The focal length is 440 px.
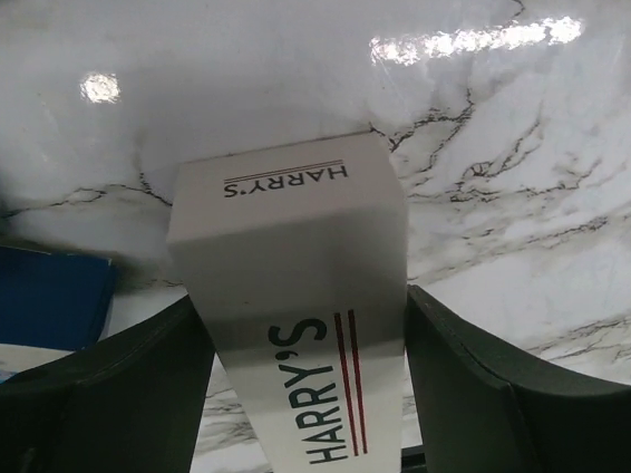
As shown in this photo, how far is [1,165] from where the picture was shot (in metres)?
0.115

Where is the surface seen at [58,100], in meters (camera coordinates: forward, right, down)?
(0.107, -0.062, -0.033)

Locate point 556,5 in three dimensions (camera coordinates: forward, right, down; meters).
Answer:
(0.108, 0.061, -0.059)

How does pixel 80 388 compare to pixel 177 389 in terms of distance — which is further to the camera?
pixel 177 389

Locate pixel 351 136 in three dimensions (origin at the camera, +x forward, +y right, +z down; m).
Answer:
(0.123, 0.010, -0.028)

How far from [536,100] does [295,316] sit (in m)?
0.093

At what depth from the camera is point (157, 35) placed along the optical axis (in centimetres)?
10.1

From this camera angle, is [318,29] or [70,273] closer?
[318,29]

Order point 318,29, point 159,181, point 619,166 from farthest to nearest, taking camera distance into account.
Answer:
point 619,166
point 159,181
point 318,29

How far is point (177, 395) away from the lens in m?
0.109

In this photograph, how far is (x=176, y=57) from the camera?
104mm

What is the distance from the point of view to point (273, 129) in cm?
12.0

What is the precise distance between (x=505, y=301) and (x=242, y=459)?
0.554 feet

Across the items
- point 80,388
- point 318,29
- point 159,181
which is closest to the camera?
point 80,388

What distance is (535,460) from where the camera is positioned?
2.25 inches

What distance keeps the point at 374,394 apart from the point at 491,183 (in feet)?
0.269

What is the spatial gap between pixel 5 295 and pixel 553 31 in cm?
16.0

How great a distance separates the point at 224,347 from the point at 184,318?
0.016m

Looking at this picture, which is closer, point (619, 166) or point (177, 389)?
point (177, 389)

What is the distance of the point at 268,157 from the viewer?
0.391 feet

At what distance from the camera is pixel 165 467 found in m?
0.101

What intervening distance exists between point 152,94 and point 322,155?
0.045 meters

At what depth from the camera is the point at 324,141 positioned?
0.402ft
